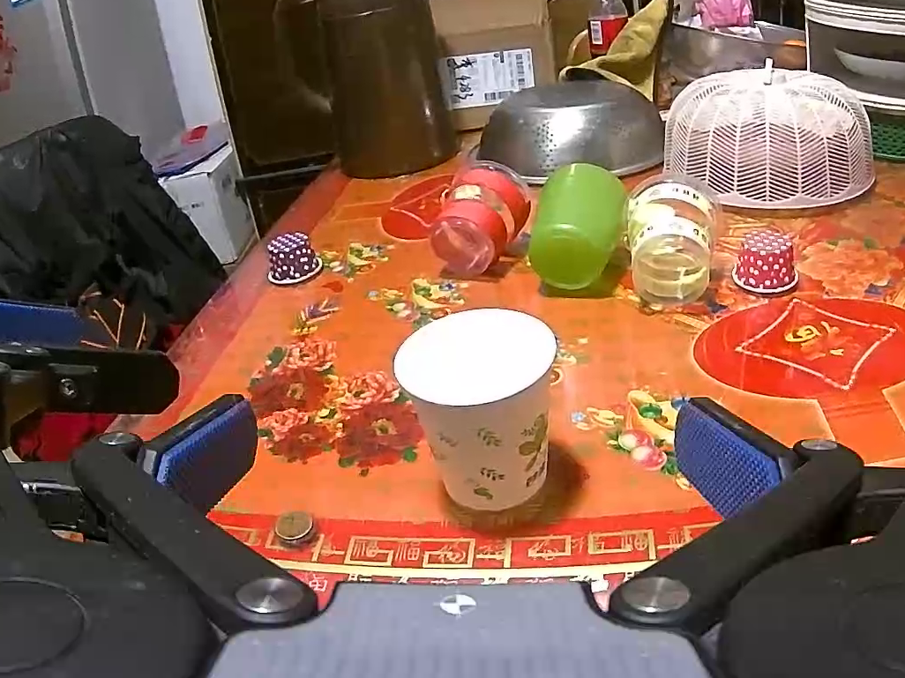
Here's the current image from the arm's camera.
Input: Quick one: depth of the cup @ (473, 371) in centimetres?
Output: approximately 27.0 centimetres
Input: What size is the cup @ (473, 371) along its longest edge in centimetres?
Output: approximately 9.3 centimetres
